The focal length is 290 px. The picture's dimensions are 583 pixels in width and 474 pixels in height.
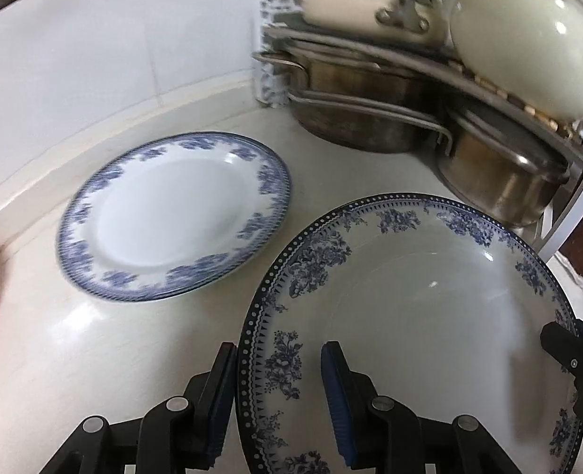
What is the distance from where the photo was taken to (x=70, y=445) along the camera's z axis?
4.3cm

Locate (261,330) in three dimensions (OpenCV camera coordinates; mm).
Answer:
(-13, 39, 118)

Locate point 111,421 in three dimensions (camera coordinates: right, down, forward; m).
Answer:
(-0.105, 0.104, 0.118)

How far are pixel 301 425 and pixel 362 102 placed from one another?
0.877ft

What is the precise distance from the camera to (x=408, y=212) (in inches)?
6.71

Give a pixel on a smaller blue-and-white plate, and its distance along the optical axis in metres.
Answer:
(175, 216), 0.233 metres

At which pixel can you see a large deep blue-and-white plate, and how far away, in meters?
[425, 314], 0.152 meters

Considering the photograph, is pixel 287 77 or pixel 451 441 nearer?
pixel 451 441

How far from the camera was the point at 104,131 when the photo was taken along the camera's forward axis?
25.8 cm

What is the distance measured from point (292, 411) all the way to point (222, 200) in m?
0.19

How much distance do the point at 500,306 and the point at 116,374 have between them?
254 millimetres

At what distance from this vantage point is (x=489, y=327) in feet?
0.49

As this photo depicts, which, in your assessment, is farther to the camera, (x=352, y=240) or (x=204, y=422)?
(x=352, y=240)

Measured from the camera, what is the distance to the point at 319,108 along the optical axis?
29.7 cm

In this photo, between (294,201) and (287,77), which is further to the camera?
(287,77)

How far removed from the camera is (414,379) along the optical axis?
12.9 cm

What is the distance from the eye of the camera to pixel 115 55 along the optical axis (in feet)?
0.72

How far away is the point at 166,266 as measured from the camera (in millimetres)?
195

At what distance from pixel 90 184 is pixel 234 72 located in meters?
0.23
